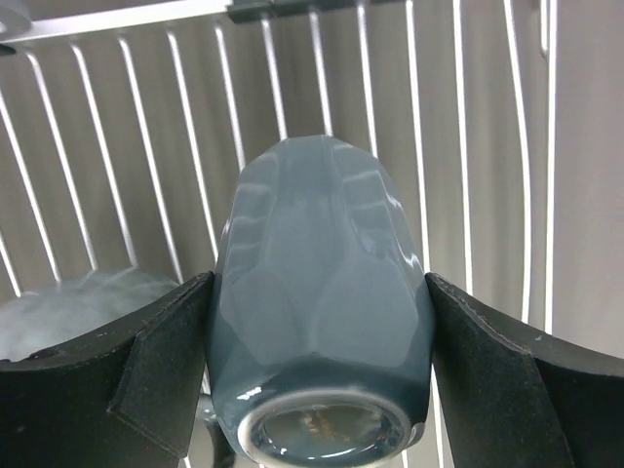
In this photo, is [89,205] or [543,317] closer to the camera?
[89,205]

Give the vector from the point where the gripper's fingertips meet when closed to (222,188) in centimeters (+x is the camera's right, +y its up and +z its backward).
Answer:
(-6.2, 4.9, -9.6)

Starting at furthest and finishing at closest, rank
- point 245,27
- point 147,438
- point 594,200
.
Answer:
1. point 594,200
2. point 245,27
3. point 147,438

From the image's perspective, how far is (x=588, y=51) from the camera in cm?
22.9

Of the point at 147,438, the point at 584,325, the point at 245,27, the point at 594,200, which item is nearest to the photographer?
the point at 147,438

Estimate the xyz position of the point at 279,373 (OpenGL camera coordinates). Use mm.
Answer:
(-10, -35, -96)

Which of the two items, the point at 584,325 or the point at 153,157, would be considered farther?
the point at 584,325

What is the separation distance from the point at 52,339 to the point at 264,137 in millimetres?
154

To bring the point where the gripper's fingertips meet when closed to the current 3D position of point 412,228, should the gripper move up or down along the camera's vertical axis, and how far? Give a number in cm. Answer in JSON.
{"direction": "up", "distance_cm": 2.3}

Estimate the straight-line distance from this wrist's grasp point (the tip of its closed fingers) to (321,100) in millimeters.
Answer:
132

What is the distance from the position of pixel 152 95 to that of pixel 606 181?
0.296 metres

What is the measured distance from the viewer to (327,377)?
95 millimetres

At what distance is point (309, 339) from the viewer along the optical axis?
99 millimetres

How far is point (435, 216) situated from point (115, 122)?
0.688ft

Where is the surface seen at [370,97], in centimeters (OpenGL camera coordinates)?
(3.3, 8.5, -23.4)

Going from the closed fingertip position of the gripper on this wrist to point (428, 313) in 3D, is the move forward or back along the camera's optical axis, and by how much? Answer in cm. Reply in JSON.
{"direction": "back", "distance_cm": 3.1}

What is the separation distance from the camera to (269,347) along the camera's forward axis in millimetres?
100

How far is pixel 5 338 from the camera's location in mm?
147

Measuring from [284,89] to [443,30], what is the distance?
101 millimetres

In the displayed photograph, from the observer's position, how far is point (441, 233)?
25.5cm

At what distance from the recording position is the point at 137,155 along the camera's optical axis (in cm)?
23.4

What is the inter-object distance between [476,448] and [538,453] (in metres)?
0.029

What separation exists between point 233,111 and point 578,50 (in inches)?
8.41

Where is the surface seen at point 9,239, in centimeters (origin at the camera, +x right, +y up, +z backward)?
(-20.1, -0.3, -24.6)

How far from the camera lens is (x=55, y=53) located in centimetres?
22.0

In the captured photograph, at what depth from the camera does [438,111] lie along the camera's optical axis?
237 mm
